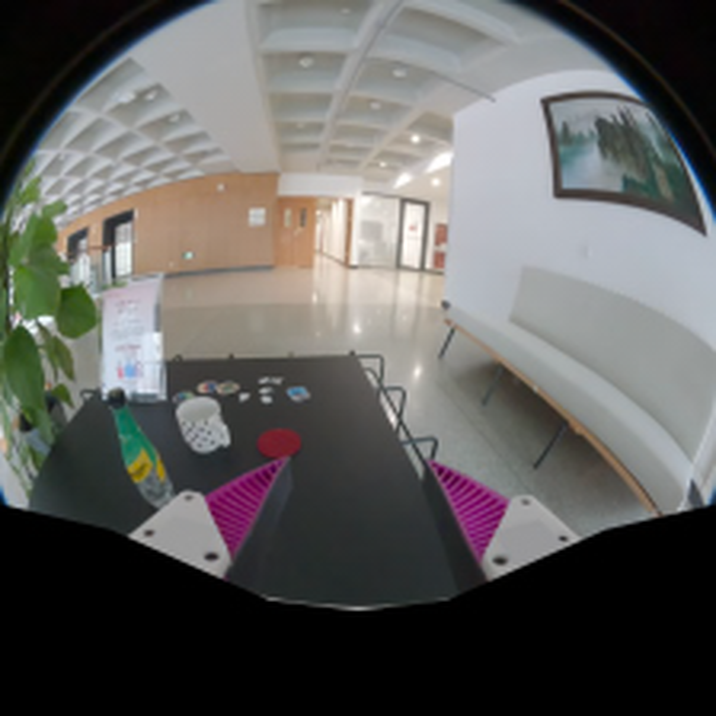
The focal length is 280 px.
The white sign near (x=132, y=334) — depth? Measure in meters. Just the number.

0.55

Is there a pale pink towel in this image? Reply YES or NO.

NO

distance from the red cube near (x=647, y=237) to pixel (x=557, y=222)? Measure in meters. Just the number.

not in frame

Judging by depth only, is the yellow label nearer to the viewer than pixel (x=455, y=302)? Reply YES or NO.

YES

